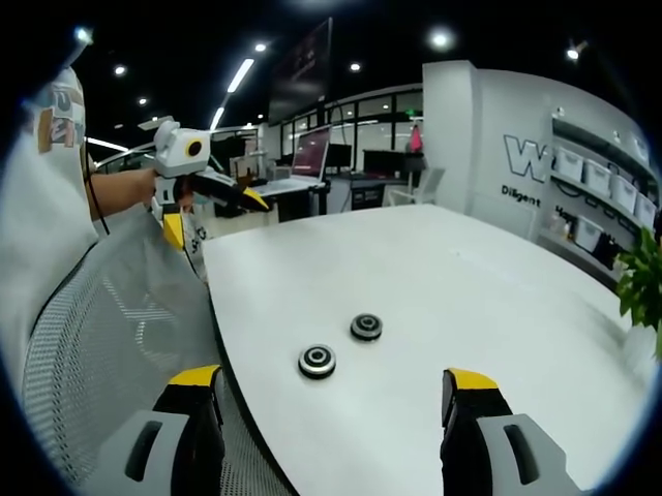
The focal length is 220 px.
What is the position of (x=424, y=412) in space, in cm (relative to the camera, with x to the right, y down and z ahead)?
(9.6, 16.1, 17.6)

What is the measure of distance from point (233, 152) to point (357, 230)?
3.375 m

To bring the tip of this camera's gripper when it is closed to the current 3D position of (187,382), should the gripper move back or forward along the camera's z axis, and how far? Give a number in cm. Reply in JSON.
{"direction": "back", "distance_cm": 2.7}

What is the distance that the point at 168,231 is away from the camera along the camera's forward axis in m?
0.205

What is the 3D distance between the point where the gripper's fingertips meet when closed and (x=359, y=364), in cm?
13.5

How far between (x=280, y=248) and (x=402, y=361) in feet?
1.302

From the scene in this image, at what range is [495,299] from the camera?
35.3cm

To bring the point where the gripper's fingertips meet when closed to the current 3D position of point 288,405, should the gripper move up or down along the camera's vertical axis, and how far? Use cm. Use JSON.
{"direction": "down", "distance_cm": 8.8}

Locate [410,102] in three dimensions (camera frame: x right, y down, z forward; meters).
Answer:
(1.275, -2.657, 2.785)

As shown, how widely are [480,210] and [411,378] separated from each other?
1180 mm

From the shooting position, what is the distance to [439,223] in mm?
798

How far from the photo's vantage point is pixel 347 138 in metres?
4.176

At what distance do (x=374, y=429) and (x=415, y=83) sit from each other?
365.4 centimetres

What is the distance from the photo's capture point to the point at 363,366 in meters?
0.239

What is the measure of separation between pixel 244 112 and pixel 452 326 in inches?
213.38

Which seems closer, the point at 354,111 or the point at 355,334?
the point at 355,334

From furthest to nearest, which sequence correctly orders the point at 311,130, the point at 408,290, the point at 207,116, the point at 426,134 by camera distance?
the point at 207,116 > the point at 426,134 > the point at 311,130 > the point at 408,290

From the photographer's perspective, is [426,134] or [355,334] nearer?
[355,334]

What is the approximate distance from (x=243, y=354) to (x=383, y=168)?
3.268m

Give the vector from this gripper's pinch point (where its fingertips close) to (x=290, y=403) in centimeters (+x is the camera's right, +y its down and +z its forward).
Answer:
(-5.0, 8.7, 6.5)

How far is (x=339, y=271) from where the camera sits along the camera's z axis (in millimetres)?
442

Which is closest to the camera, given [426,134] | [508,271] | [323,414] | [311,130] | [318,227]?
[323,414]

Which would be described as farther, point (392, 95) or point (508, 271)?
point (392, 95)

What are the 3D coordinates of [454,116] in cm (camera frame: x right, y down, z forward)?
(128.6, -155.0, 168.4)

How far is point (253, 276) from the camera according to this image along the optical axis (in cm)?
41.4

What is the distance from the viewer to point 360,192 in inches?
88.52

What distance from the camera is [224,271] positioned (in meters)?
0.427
